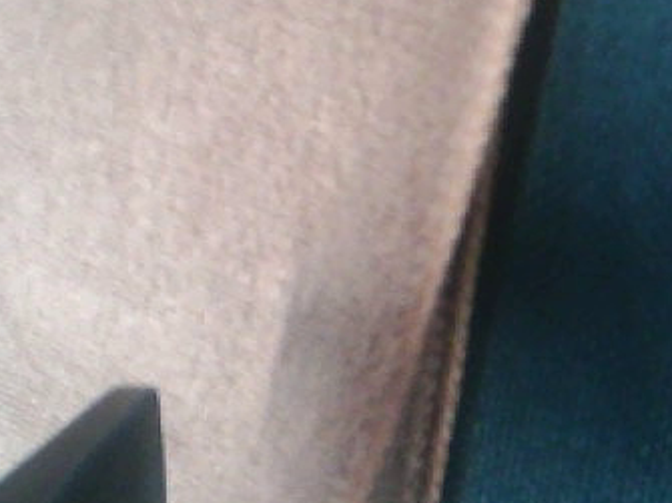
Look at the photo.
**Question:** what depth is the spot at pixel (608, 67) at
**Answer:** The depth of the spot at pixel (608, 67) is 0.117 metres.

**Question:** what depth is the spot at pixel (340, 277) at
**Answer:** The depth of the spot at pixel (340, 277) is 0.139 metres.

**Question:** what depth is the spot at pixel (245, 149) at
**Answer:** The depth of the spot at pixel (245, 149) is 0.143 metres.

**Question:** what depth is the spot at pixel (305, 3) at
**Answer:** The depth of the spot at pixel (305, 3) is 0.134 metres.

